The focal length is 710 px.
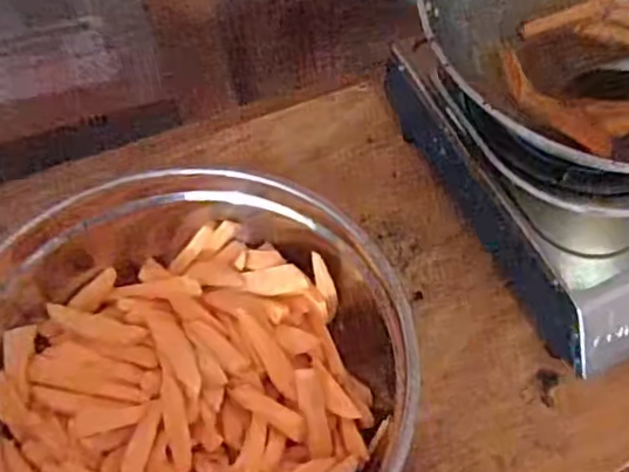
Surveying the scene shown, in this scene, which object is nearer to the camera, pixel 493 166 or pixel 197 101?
pixel 493 166

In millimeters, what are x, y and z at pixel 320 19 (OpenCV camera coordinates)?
(12, -304, 987)

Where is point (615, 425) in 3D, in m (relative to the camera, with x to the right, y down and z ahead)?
(0.267, 0.167, 0.613)

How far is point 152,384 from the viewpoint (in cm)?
55.8

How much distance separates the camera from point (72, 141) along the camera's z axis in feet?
3.521

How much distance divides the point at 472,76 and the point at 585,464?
349 mm

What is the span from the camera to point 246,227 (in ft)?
2.000

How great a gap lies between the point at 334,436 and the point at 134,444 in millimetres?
138

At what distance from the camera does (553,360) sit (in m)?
0.632

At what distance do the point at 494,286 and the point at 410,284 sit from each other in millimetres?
82

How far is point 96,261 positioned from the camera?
2.047 ft

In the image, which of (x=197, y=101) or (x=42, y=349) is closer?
(x=42, y=349)

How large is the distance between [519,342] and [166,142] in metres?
0.410

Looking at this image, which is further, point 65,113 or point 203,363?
point 65,113

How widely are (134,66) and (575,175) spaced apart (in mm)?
680

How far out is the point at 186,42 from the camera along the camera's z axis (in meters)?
1.001

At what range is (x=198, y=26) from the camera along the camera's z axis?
3.191 ft

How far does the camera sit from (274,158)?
0.749m

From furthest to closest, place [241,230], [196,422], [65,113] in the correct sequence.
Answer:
[65,113]
[241,230]
[196,422]

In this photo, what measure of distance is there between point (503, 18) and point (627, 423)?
395 millimetres

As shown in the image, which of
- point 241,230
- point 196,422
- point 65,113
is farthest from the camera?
point 65,113

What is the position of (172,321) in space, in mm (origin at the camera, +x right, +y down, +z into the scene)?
(-106, 65, 578)

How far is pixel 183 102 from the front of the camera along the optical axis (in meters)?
1.073
